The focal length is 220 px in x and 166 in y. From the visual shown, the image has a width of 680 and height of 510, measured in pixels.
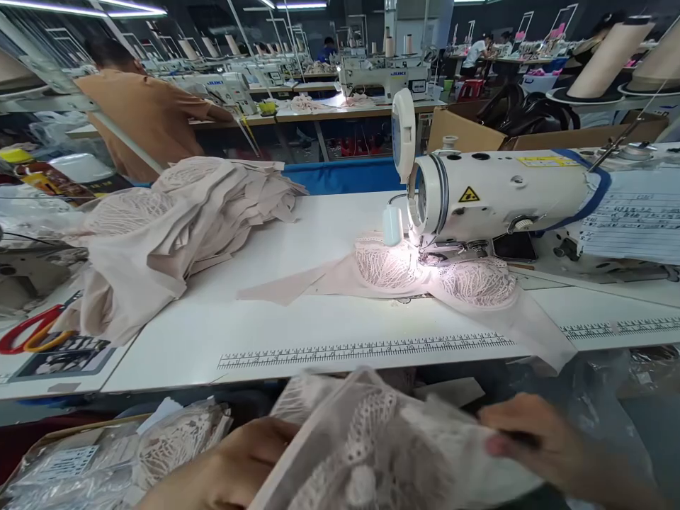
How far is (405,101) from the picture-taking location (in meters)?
0.21

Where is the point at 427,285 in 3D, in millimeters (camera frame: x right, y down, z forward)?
(146, 68, 352)

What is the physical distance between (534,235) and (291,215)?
549 millimetres

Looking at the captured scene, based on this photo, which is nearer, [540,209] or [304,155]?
[540,209]

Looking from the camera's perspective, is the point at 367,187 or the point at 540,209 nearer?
the point at 540,209

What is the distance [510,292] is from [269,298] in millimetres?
393

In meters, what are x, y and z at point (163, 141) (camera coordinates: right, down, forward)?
(-0.811, -0.706, 1.205)

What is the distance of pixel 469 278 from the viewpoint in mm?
332

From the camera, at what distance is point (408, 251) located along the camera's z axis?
41.4 centimetres

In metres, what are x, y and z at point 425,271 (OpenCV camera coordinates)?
(0.154, 0.039, 0.381)

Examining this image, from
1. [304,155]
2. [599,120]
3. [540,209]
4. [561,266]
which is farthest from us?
[304,155]

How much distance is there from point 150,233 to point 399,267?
384 millimetres

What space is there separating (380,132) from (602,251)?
1.69m

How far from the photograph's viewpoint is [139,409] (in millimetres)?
733

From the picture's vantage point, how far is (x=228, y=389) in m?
0.76

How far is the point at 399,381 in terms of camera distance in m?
0.39

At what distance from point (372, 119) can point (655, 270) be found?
185.2 cm

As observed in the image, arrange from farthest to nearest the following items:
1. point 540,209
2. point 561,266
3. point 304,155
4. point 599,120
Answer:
point 304,155 > point 599,120 > point 561,266 > point 540,209

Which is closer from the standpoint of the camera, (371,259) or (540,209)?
(540,209)

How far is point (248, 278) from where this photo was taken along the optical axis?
0.44 meters

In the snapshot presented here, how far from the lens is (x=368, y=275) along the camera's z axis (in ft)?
1.29

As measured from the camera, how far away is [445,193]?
20.1 centimetres

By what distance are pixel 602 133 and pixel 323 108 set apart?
1.52m
